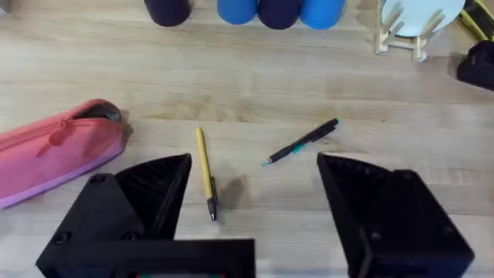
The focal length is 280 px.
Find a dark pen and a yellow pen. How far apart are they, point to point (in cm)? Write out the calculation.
Dark pen: pixel (321, 131), depth ≈ 45.1 cm
Yellow pen: pixel (208, 181), depth ≈ 42.7 cm
Difference across the image ≈ 19.2 cm
Depth difference = 45.1 − 42.7 = 2.4 cm
Straight-line distance = √(difference across the image² + depth difference²) = √(19.2² + 2.4²) = 19.3 cm
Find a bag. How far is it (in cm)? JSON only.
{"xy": [55, 147], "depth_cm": 36.1}
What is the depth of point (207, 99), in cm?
46.9
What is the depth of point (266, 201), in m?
0.429
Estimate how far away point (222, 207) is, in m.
0.425
